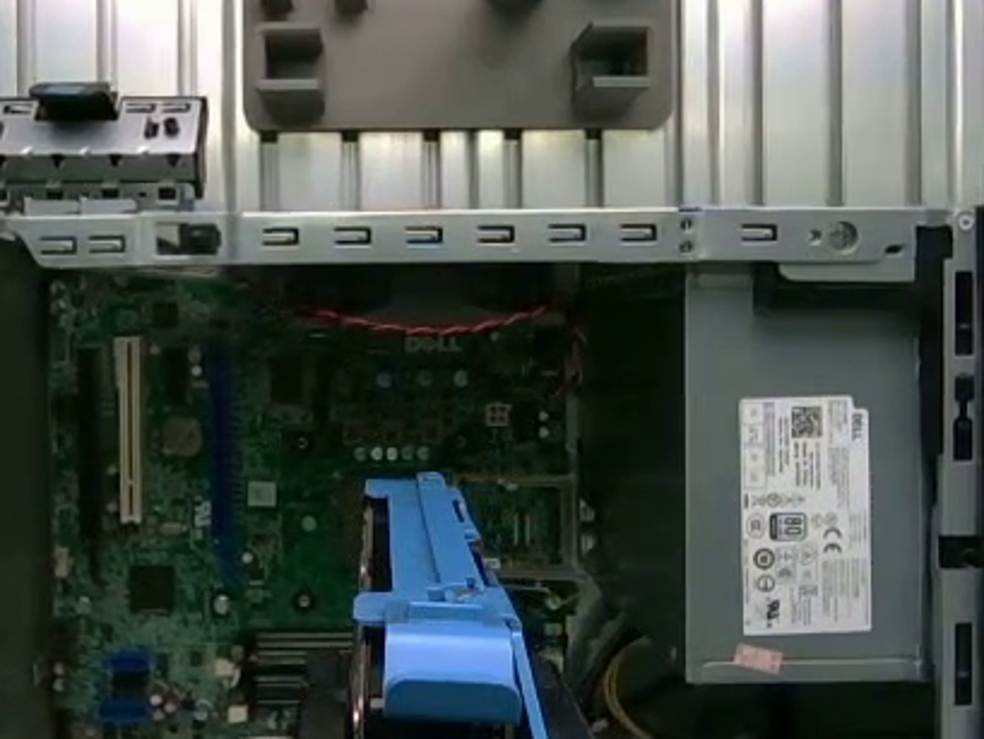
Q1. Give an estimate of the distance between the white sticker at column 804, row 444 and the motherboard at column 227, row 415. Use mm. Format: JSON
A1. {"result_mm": 248}

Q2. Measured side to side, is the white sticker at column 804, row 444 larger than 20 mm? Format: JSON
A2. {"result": true}

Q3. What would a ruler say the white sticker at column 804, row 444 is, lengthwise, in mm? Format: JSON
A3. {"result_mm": 77}

